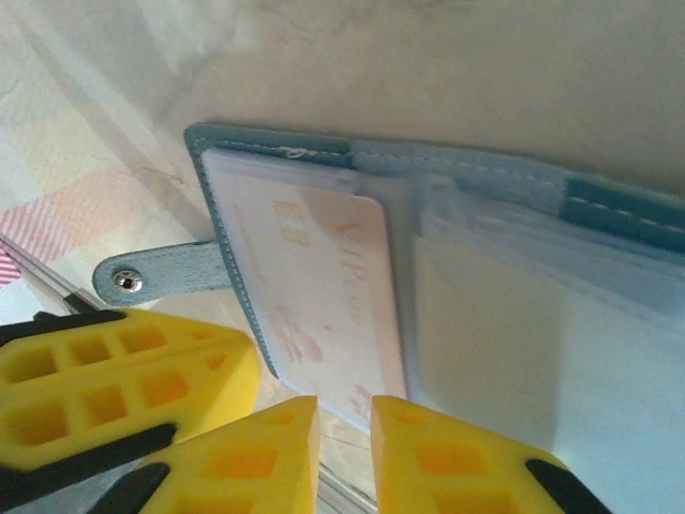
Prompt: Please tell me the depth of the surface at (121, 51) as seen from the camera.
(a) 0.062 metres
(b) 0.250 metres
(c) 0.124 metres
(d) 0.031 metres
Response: c

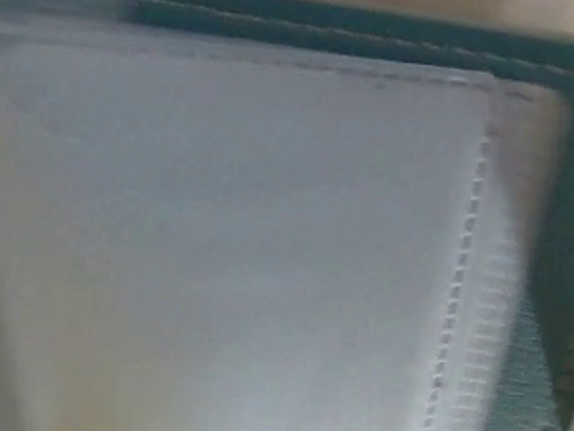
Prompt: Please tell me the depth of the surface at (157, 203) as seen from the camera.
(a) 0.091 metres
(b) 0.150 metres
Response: a

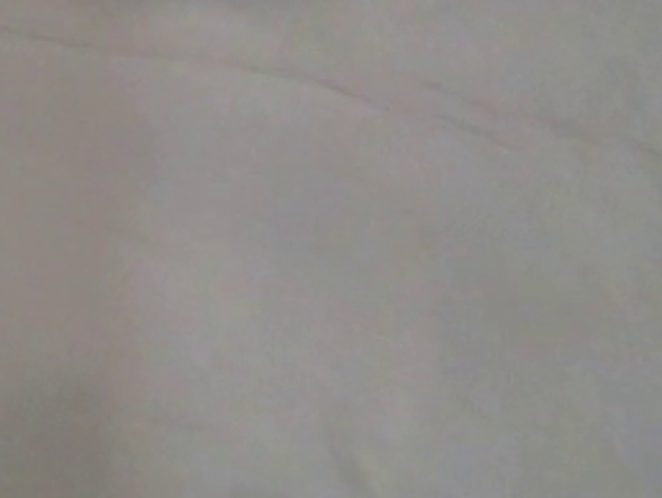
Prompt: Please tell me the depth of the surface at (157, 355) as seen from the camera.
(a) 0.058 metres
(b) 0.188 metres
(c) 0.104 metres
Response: b

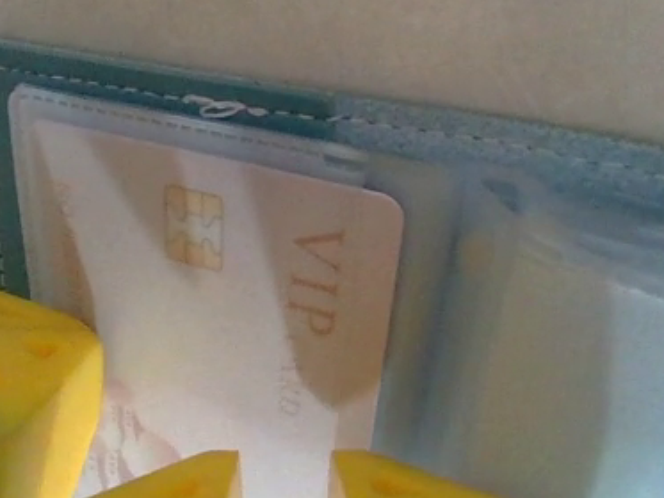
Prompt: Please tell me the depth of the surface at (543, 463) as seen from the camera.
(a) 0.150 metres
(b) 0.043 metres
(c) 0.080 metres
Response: c

